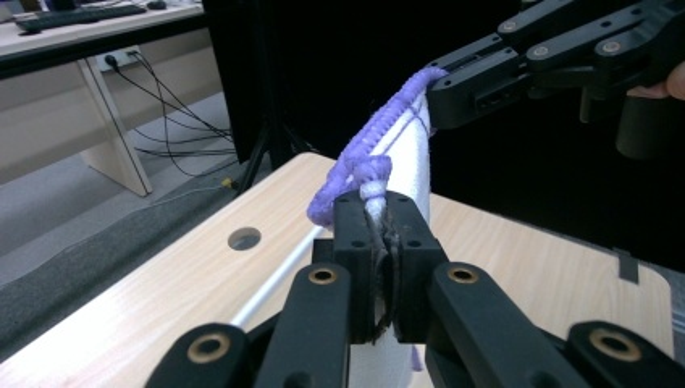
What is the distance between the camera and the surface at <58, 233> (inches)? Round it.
Roughly 58 inches
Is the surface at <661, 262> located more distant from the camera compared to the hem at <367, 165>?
Yes
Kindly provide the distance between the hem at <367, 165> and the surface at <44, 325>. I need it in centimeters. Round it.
Roughly 148 centimeters
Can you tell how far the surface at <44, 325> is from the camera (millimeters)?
Roughly 1132 millimeters
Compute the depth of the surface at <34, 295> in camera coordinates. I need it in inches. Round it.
Roughly 48 inches
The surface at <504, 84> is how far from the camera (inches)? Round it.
Roughly 6 inches
